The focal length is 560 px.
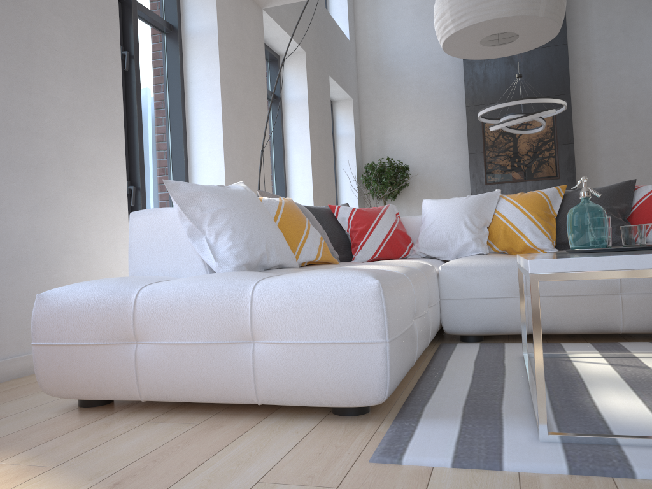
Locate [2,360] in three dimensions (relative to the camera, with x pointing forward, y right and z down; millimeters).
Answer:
(2505, -1434, 516)

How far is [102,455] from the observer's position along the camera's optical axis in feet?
4.75

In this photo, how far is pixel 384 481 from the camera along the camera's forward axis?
1.19 metres

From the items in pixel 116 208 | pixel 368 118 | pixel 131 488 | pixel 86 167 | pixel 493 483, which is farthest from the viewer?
pixel 368 118

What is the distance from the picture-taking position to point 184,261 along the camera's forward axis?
7.70ft

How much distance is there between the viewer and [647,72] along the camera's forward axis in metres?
8.26

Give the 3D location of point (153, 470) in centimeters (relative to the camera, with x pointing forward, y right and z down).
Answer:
(132, -40, 53)

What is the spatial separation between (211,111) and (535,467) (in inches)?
162

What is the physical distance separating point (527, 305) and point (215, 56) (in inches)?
131

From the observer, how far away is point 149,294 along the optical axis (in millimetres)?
1819

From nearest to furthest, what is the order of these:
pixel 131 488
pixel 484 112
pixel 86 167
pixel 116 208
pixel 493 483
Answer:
1. pixel 493 483
2. pixel 131 488
3. pixel 86 167
4. pixel 116 208
5. pixel 484 112

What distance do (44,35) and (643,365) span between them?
10.2 ft

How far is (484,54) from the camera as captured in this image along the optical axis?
9.42ft

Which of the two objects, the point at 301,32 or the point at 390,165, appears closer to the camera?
the point at 301,32

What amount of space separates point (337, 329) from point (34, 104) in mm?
2103

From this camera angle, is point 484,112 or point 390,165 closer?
point 484,112

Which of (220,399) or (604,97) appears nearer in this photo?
(220,399)

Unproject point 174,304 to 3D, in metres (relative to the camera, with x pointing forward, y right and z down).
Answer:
(1.77, -0.48, 0.19)

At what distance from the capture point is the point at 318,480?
121 centimetres

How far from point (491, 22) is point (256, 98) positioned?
10.8 feet

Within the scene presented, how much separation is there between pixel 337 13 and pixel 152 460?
29.3 feet

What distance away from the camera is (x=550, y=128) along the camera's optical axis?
8338mm

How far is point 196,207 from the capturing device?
89.9 inches
